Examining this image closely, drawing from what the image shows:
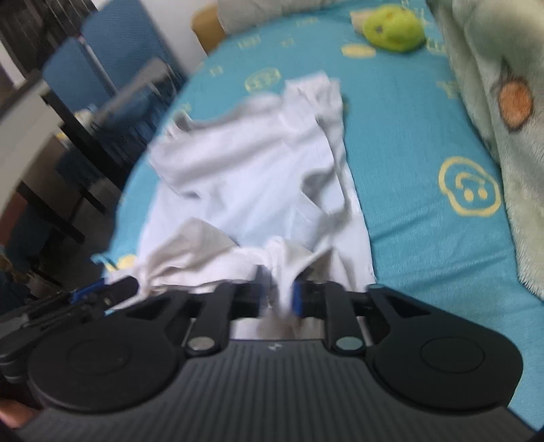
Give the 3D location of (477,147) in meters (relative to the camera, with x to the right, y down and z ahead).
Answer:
(0.233, -0.073, 0.215)

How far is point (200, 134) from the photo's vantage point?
10.82 inches

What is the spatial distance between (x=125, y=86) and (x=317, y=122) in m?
1.219

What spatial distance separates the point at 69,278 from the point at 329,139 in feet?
5.137

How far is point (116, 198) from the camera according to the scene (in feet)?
4.191

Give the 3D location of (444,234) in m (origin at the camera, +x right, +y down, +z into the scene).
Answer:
(0.136, 0.020, 0.170)

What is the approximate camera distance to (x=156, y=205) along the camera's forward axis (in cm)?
31.1

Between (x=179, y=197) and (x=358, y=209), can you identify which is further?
(x=179, y=197)

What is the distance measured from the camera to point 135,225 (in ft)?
1.095

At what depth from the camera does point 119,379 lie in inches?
1.44

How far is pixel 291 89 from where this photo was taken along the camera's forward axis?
0.302 meters

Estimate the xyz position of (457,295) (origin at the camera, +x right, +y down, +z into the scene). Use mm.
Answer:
(131, 62, 140)

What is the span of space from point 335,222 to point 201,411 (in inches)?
6.65

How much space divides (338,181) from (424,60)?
37.4 centimetres

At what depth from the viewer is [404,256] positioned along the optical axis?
0.173 metres

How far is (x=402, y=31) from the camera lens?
35.5cm

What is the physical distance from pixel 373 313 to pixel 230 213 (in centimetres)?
18.0

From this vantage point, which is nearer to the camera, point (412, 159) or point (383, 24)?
point (412, 159)

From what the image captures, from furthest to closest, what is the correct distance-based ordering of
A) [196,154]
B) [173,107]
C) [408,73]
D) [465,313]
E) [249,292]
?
[173,107]
[408,73]
[196,154]
[465,313]
[249,292]

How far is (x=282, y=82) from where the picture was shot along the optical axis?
0.421m

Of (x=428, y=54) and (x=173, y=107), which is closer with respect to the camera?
(x=428, y=54)

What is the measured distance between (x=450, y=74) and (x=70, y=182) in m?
1.580

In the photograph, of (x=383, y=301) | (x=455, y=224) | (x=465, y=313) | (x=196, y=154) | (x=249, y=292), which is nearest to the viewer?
(x=383, y=301)
